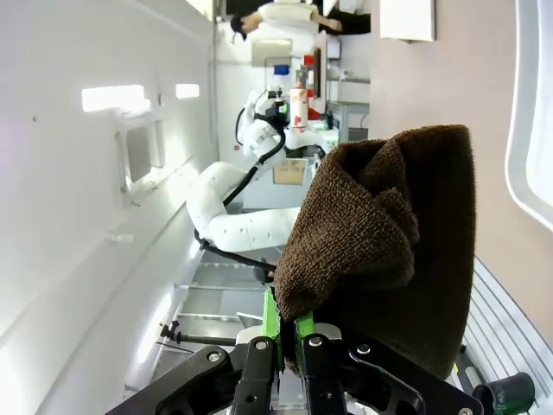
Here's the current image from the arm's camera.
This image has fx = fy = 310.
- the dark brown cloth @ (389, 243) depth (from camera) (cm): 11.0
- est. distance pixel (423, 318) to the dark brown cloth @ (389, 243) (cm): 5.8
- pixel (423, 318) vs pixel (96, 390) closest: pixel (423, 318)
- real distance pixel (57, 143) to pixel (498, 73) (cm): 227.3
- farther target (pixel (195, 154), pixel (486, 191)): pixel (195, 154)
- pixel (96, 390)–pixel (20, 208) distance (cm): 156.9
